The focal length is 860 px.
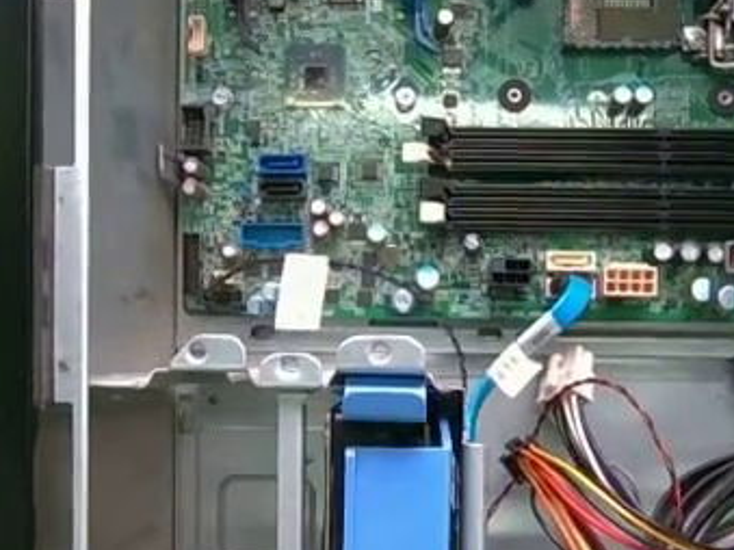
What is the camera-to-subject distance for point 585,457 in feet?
0.931

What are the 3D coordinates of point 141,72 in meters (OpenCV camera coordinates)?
(-0.071, -0.063, 0.280)

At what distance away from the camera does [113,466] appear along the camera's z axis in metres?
0.247

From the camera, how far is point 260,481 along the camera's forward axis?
31.9 centimetres

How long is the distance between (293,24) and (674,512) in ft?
0.702

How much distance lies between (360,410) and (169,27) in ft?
0.653

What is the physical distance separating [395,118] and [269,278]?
73 millimetres

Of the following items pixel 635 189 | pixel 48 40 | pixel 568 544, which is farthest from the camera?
pixel 635 189

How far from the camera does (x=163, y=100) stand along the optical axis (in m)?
0.302

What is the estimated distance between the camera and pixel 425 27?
0.317 metres

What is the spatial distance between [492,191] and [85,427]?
0.185 m

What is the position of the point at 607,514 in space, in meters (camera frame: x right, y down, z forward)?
(0.070, 0.069, 0.241)

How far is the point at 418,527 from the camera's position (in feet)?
0.540

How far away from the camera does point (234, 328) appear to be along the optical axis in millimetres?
312

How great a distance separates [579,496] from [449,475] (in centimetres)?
9.6

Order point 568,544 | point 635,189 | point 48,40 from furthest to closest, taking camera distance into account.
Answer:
point 635,189 > point 568,544 > point 48,40

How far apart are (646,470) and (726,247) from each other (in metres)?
0.085

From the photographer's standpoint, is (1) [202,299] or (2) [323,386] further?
(1) [202,299]

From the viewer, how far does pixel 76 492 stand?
158mm

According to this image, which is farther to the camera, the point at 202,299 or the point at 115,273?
the point at 202,299

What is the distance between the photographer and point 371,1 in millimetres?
320

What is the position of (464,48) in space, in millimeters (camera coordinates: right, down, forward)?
(35, -80, 317)
